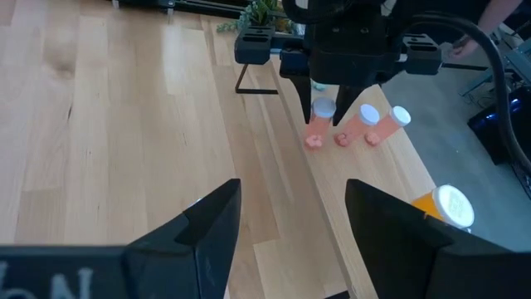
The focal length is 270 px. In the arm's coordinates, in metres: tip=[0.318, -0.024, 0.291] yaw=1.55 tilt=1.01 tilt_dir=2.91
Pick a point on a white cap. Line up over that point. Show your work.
White cap: pixel (401, 116)
Spot straight below the gripper: (198, 288)
Offset right in the picture ≈ 0.199 m
Offset up in the picture ≈ 0.173 m
Picture right, in the arm's axes = (cos(yaw), sin(yaw)) = (cos(1.55), sin(1.55)) = (0.021, 1.000)
Picture up, in the arm's axes = (-sin(yaw), cos(yaw)) = (-1.000, 0.021)
Move = offset right * picture right + offset up * picture up = 0.199 * (0.021, 1.000) + 0.173 * (-1.000, 0.021) = (-0.169, 0.203) m
New position = tip + move = (0.318, -0.024) + (-0.169, 0.203) = (0.149, 0.179) m
Length of the move = sqrt((-0.169)^2 + 0.203^2) = 0.264 m
Lined up before the move (within 0.02 m)? 0.264 >= 0.02, so no
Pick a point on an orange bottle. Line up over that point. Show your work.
Orange bottle: pixel (323, 105)
Spot straight below the gripper: (198, 288)
Offset right in the picture ≈ 0.089 m
Offset up in the picture ≈ 0.158 m
Picture right, in the arm's axes = (cos(yaw), sin(yaw)) = (cos(1.55), sin(1.55)) = (0.021, 1.000)
Picture up, in the arm's axes = (-sin(yaw), cos(yaw)) = (-1.000, 0.021)
Move = offset right * picture right + offset up * picture up = 0.089 * (0.021, 1.000) + 0.158 * (-1.000, 0.021) = (-0.156, 0.092) m
New position = tip + move = (0.318, -0.024) + (-0.156, 0.092) = (0.162, 0.068) m
Length of the move = sqrt((-0.156)^2 + 0.092^2) = 0.181 m
Lined up before the move (within 0.02 m)? 0.181 >= 0.02, so no
